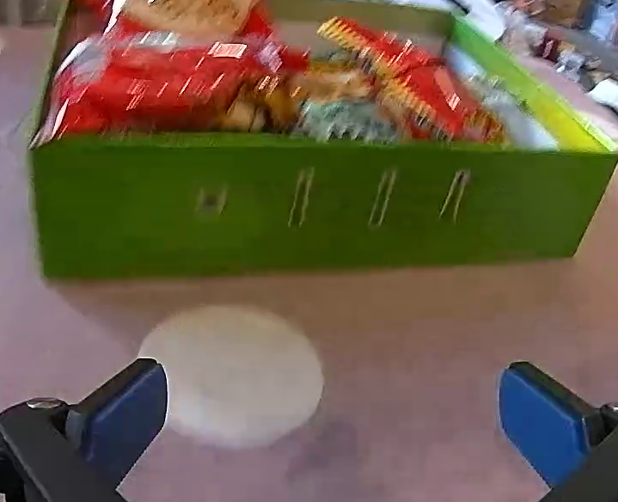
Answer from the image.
Roughly how far is the point at column 271, row 489 from the point at column 549, row 182 in the actual scene? Tell me briefly. Answer: Roughly 20.1 centimeters.
What distance separates the point at column 118, row 157 from the camera? Tell me briefly. Answer: The camera is 24.3 centimeters from the point at column 118, row 157.
50 centimeters — is the point at column 431, row 353 closer than that to the camera? Answer yes or no. Answer: yes
which is deeper the point at column 46, row 462 or the point at column 584, row 45
Tell me briefly. Answer: I think the point at column 584, row 45.
Is the point at column 549, row 182 less than 13 centimeters away from where the picture was taken? Answer yes or no. Answer: no
Compute the depth of the point at column 260, row 88 in camera coordinates. Tell me briefly. Answer: That's 26.3 centimeters.
distance camera the point at column 271, row 489
Tell me briefly. Answer: Approximately 21.2 centimeters.
